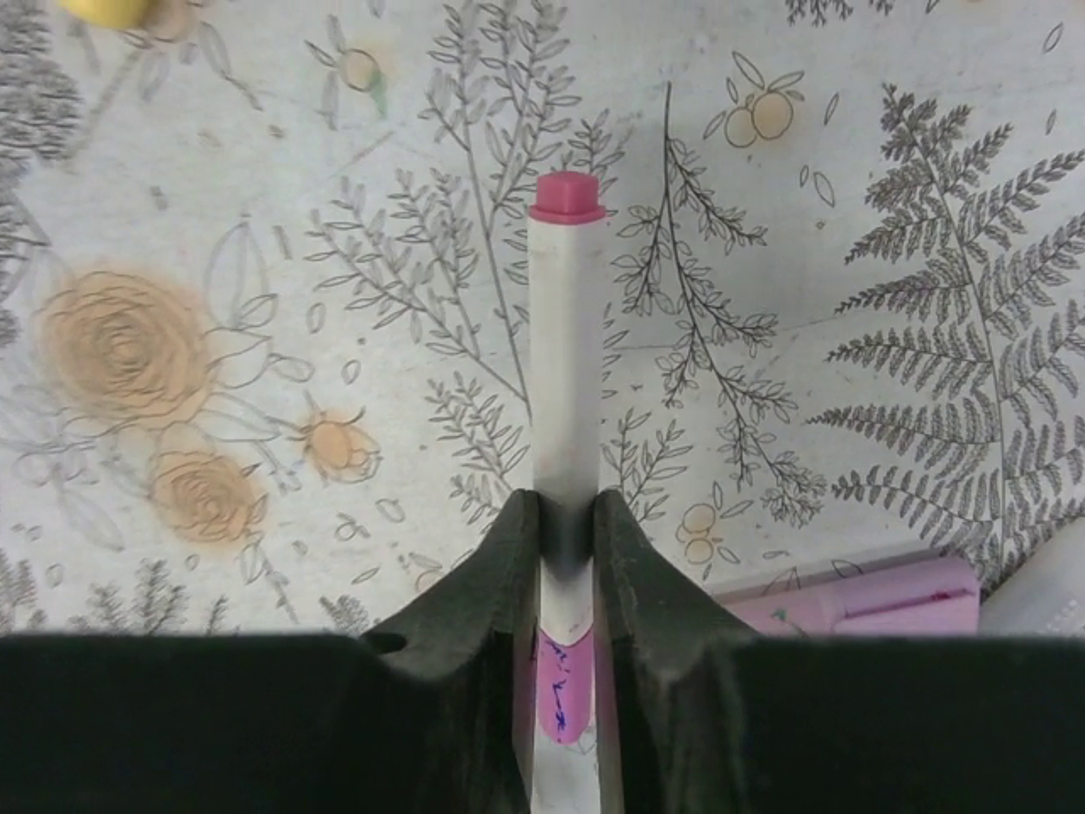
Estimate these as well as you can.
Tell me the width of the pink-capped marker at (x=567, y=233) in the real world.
about 1.2cm
